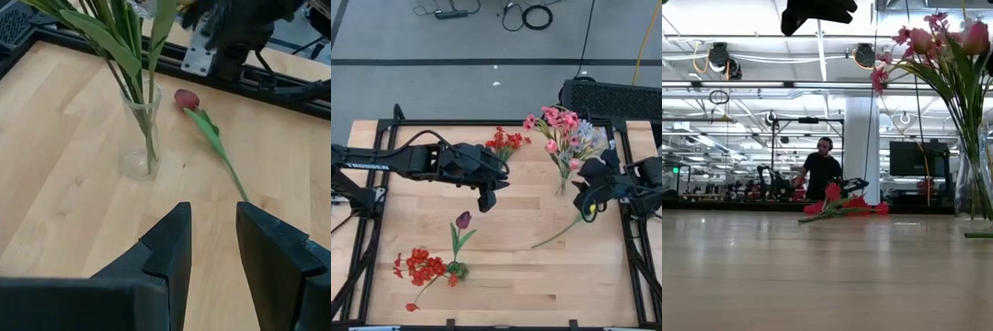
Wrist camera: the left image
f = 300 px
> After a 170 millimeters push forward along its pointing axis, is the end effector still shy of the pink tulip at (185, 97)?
Yes
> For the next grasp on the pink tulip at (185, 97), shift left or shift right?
Left
